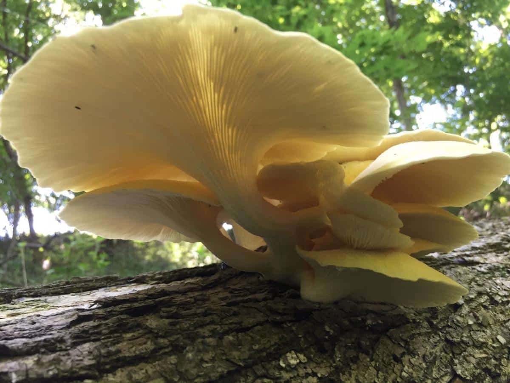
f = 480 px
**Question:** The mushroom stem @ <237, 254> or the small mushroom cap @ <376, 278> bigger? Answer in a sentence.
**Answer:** Comparing the mushroom stem @ <237, 254> with the small mushroom cap @ <376, 278> by longest dimension, the larger is the small mushroom cap.

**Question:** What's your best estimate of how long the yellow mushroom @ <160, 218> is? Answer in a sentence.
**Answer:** Based on the photo, the length of the yellow mushroom @ <160, 218> is estimated at 8.0 centimeters.

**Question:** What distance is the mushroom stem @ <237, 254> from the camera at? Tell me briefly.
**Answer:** The camera depth at the mushroom stem @ <237, 254> is 19.0 centimeters.

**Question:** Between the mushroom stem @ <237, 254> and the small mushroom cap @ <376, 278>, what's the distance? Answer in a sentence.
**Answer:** The distance separating the mushroom stem @ <237, 254> and the small mushroom cap @ <376, 278> is roughly 5.5 centimeters.

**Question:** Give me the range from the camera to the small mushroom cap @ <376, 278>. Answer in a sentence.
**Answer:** The camera sees the small mushroom cap @ <376, 278> at a depth of 16.7 centimeters.

